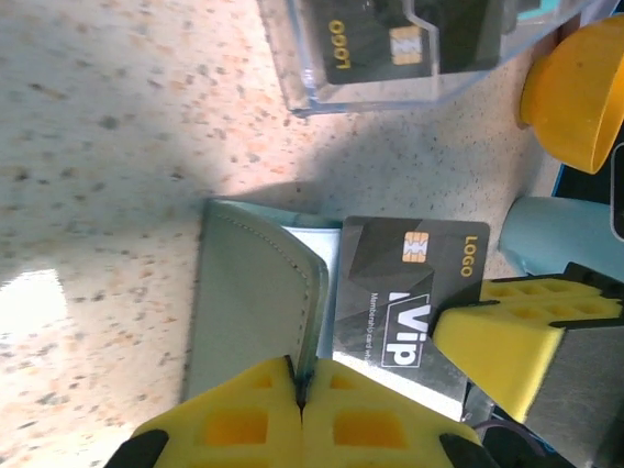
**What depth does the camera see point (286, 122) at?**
roughly 14.8 centimeters

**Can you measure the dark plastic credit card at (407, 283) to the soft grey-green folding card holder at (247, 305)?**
roughly 6.8 centimeters

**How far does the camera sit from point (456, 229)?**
roughly 15.5 centimeters

